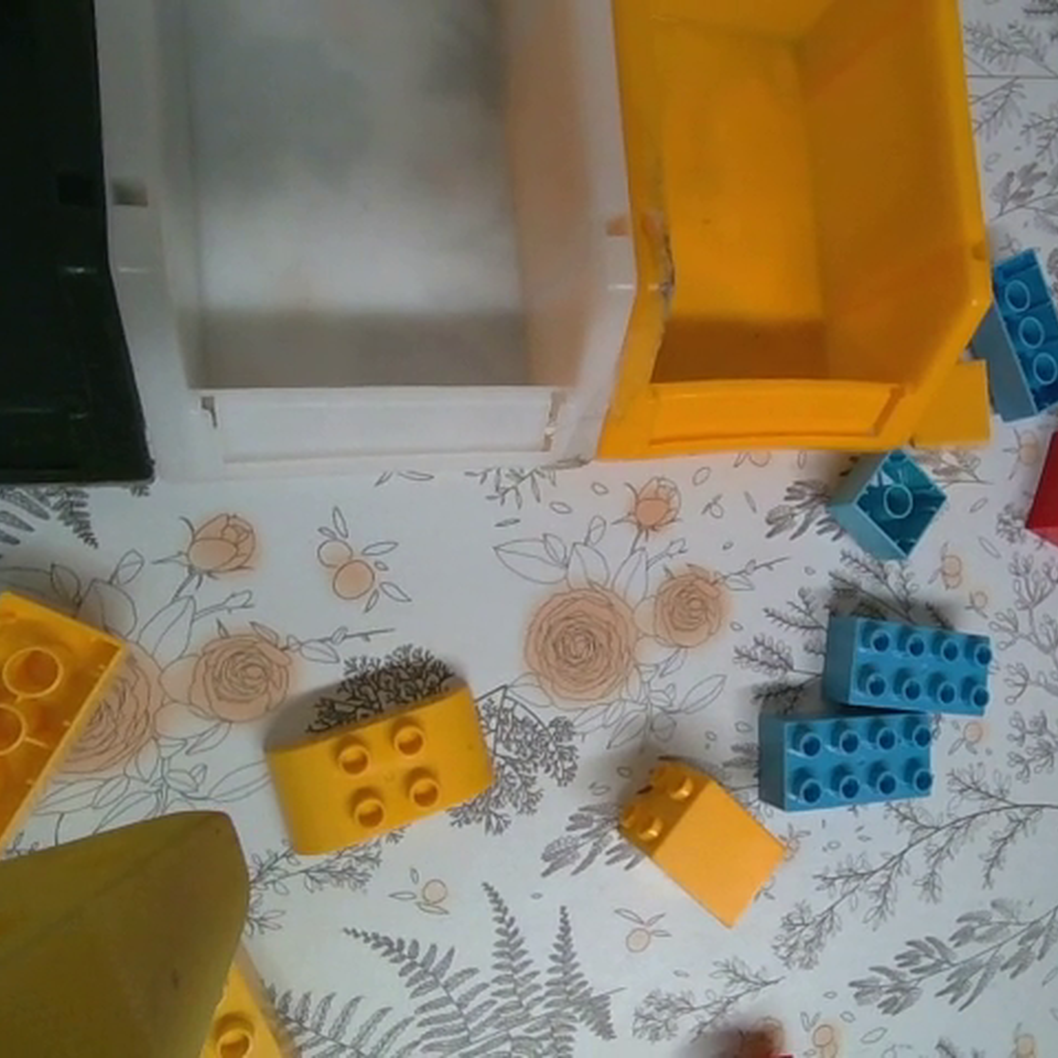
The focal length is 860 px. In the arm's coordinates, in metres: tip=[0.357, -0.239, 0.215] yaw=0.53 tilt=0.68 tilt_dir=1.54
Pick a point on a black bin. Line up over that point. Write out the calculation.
Black bin: pixel (20, 243)
Going straight down, the gripper lands at: (432, 708)
Gap right in the image ≈ -0.103 m
Gap up in the image ≈ 0.117 m
Image right, in the arm's axes = (cos(yaw), sin(yaw)) = (cos(0.53), sin(0.53)) = (0.863, 0.506)
Image up, in the arm's axes = (-sin(yaw), cos(yaw)) = (-0.506, 0.863)
Move = gap right × image right + gap up × image up = -0.103 × (0.863, 0.506) + 0.117 × (-0.506, 0.863) = (-0.148, 0.049) m
New position = tip + move = (0.357, -0.239) + (-0.148, 0.049) = (0.209, -0.190) m
Length of the move = √((-0.148)² + 0.049²) = 0.156 m
Lined up before the move (within 0.02 m)? 0.156 ≥ 0.02, so no
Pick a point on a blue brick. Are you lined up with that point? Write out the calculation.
Blue brick: pixel (1030, 331)
Going straight down, the gripper lands at: (432, 708)
Gap right in the image ≈ 0.241 m
Gap up in the image ≈ 0.144 m
Image right, in the arm's axes = (cos(yaw), sin(yaw)) = (cos(0.53), sin(0.53)) = (0.863, 0.506)
Image up, in the arm's axes = (-sin(yaw), cos(yaw)) = (-0.506, 0.863)
Move = gap right × image right + gap up × image up = 0.241 × (0.863, 0.506) + 0.144 × (-0.506, 0.863) = (0.135, 0.246) m
New position = tip + move = (0.357, -0.239) + (0.135, 0.246) = (0.492, 0.007) m
Length of the move = √(0.135² + 0.246²) = 0.281 m
Lined up (within 0.02 m)? 0.281 ≥ 0.02, so no
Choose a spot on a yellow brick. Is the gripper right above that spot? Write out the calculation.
Yellow brick: pixel (702, 838)
Going straight down, the gripper lands at: (432, 708)
Gap right in the image ≈ 0.082 m
Gap up in the image ≈ -0.044 m
Image right, in the arm's axes = (cos(yaw), sin(yaw)) = (cos(0.53), sin(0.53)) = (0.863, 0.506)
Image up, in the arm's axes = (-sin(yaw), cos(yaw)) = (-0.506, 0.863)
Move = gap right × image right + gap up × image up = 0.082 × (0.863, 0.506) + (-0.044) × (-0.506, 0.863) = (0.093, 0.004) m
New position = tip + move = (0.357, -0.239) + (0.093, 0.004) = (0.450, -0.235) m
Length of the move = √(0.093² + 0.004²) = 0.093 m
Lined up (within 0.02 m)? 0.093 ≥ 0.02, so no
